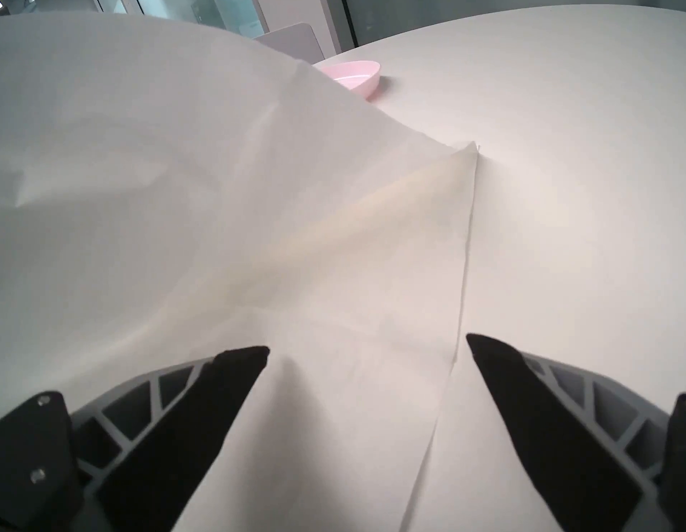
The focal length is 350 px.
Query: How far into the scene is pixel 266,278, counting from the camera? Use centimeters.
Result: 18.0 centimeters
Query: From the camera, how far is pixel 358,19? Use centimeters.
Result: 111.5 centimeters
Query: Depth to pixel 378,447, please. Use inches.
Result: 4.1 inches
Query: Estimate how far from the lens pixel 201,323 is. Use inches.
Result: 6.7 inches
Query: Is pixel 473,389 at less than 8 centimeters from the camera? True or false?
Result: false
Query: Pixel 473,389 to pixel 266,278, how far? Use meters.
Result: 0.113 meters
